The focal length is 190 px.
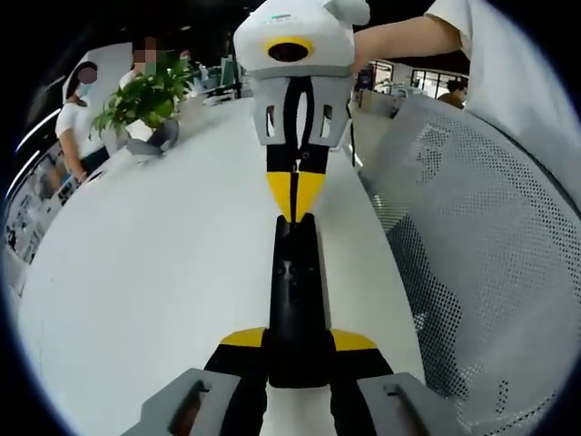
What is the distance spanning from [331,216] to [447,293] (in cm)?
15.6

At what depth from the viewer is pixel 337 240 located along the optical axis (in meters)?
0.18

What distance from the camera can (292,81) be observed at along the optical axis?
0.12 m

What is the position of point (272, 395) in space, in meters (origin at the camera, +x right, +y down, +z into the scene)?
(-0.018, 0.106, 0.092)

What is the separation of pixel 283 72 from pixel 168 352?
23.0cm

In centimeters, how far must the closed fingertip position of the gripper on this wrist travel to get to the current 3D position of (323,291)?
3.0

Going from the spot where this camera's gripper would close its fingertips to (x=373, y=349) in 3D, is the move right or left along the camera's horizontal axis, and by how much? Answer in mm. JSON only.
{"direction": "right", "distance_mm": 39}

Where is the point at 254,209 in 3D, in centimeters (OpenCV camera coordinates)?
(-5.3, -2.9, 21.6)

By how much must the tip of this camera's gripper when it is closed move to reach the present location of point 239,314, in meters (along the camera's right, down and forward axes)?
(-0.045, 0.011, 0.009)

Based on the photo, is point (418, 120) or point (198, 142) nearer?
point (418, 120)

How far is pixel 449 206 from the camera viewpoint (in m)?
0.16

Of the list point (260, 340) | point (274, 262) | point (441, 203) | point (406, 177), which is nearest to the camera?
point (260, 340)

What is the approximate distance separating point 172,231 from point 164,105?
455 millimetres

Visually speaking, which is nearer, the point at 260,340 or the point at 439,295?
the point at 260,340

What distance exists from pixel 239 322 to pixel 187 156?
0.39 m

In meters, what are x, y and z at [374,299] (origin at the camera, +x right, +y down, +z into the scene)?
(0.060, 0.052, 0.141)

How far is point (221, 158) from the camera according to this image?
1.055ft

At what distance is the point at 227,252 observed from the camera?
0.572ft

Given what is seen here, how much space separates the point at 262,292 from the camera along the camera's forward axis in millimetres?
147

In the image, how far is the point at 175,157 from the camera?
35.5cm

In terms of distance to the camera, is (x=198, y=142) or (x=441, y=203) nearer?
(x=441, y=203)

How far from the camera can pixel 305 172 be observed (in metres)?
0.15

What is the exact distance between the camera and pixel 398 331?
0.12 m

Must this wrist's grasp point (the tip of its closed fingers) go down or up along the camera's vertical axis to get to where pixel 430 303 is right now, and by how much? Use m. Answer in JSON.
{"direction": "down", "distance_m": 0.026}

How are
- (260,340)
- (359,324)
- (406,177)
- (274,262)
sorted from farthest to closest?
(406,177) → (274,262) → (359,324) → (260,340)

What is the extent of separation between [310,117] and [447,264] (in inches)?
7.80

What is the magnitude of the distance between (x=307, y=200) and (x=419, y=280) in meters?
0.16
